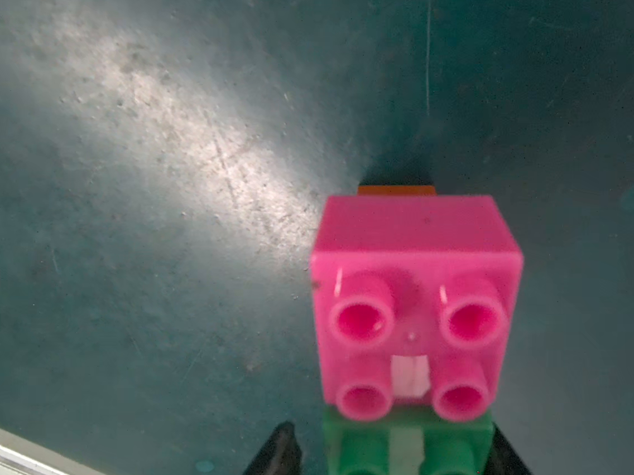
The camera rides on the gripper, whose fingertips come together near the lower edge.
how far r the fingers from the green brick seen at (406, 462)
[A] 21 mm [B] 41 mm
A
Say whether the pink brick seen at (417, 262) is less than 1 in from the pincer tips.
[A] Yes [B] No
B
